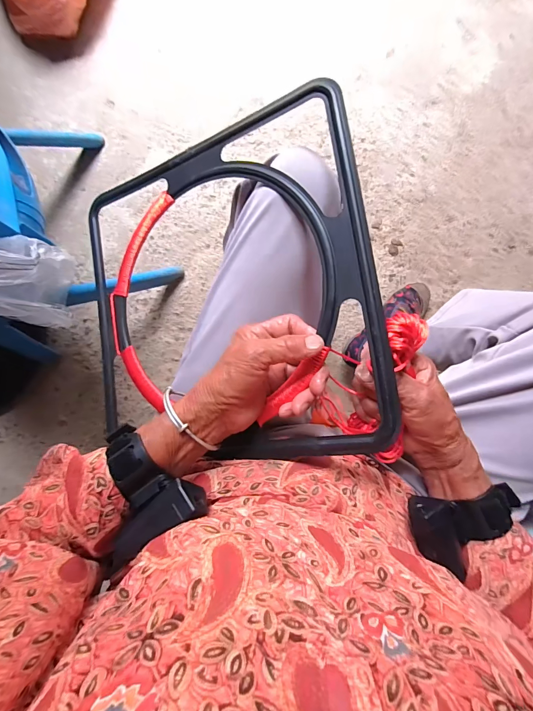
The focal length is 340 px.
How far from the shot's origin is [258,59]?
789 mm

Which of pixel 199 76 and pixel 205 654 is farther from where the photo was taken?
pixel 199 76

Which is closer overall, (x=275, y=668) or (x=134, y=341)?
(x=275, y=668)

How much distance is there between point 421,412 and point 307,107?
0.76m

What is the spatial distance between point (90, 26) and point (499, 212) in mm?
1017

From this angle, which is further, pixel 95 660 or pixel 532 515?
pixel 532 515

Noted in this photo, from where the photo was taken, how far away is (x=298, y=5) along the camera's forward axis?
768 mm

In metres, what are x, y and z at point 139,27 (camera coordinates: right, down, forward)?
(-0.292, -0.753, 0.769)

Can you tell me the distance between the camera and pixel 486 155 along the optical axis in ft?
2.42

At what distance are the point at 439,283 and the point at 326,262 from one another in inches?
23.33

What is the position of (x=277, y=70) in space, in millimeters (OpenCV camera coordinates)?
(25, -667, 779)

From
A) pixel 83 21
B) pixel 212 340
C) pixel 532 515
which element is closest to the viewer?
pixel 212 340

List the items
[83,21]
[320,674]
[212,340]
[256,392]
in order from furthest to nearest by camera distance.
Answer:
[83,21] > [212,340] > [256,392] > [320,674]

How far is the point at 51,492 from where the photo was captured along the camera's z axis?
266 mm

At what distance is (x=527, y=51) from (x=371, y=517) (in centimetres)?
103.9

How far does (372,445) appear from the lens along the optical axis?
27.3cm

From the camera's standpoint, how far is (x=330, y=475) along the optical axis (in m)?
0.31

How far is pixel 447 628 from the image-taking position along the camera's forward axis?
0.605 ft

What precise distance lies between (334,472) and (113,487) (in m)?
0.18

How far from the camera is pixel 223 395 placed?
0.28 m

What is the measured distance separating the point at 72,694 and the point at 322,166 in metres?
0.40

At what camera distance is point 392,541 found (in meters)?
0.27

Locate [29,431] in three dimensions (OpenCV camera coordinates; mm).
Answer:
(-563, 180, 825)
